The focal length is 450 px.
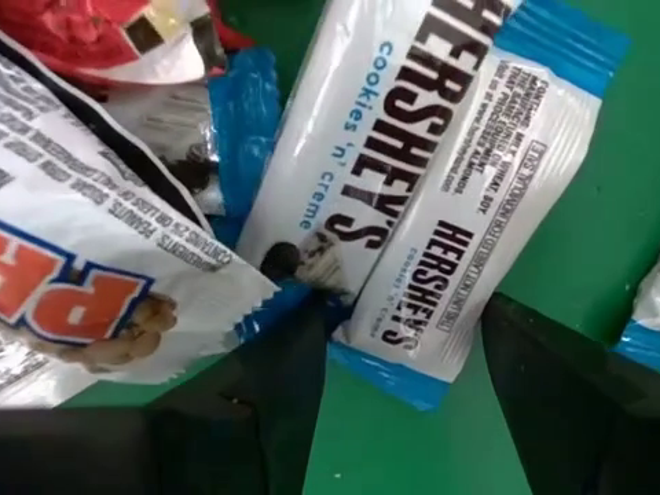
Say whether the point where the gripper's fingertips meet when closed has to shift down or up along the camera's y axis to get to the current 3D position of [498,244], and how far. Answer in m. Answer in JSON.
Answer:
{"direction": "up", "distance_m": 0.019}

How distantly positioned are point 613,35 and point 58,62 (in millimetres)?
99

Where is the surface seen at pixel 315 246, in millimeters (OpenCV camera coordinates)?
(-3, 0, 89)

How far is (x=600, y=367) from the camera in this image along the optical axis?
66mm

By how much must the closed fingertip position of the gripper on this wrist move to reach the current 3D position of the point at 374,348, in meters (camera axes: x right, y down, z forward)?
(-0.008, 0.004, -0.007)

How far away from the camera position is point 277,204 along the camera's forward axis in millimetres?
85

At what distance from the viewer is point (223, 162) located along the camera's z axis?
0.285ft

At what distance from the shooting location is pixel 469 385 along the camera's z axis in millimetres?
117

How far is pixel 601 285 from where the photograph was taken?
0.109m

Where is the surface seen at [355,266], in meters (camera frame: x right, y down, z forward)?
(0.005, 0.004, 0.093)

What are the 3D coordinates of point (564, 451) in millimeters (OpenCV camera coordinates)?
(38, 33, 70)

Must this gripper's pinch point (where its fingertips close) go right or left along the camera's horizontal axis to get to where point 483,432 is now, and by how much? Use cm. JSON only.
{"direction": "right", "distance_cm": 2.5}

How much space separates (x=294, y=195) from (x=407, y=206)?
22mm

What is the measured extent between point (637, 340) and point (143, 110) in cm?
12.1

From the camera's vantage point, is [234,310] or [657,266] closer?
[234,310]

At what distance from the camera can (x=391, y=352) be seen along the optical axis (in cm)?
10.2

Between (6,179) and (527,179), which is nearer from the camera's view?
(6,179)

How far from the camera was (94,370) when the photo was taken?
3.27 inches

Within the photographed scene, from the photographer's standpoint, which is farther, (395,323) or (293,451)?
(395,323)

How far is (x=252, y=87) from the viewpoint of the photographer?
84mm

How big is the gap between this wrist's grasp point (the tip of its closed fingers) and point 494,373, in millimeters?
24

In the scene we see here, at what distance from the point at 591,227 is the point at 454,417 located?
0.061 m

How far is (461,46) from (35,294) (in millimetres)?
79

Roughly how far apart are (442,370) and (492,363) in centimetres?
1.2

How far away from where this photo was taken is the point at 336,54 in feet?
0.252
